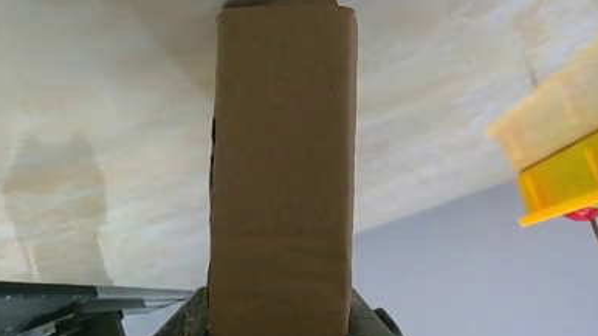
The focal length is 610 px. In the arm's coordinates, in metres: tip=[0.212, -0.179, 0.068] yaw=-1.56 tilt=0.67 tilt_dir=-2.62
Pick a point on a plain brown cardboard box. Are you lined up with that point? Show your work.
Plain brown cardboard box: pixel (287, 54)
Spot straight below the gripper: (195, 91)
Gap right in the image ≈ 0.019 m
Gap up in the image ≈ 0.040 m
Image right, in the arm's axes = (cos(yaw), sin(yaw)) = (cos(-1.56), sin(-1.56)) = (0.011, -1.000)
Image up, in the arm's axes = (-sin(yaw), cos(yaw)) = (1.000, 0.011)
Move = gap right · image right + gap up · image up = 0.019 · (0.011, -1.000) + 0.040 · (1.000, 0.011) = (0.040, -0.019) m
New position = tip + move = (0.212, -0.179) + (0.040, -0.019) = (0.252, -0.198) m
Length of the move = √(0.040² + (-0.019)²) = 0.044 m
Lined up (within 0.02 m)? 0.044 ≥ 0.02, so no
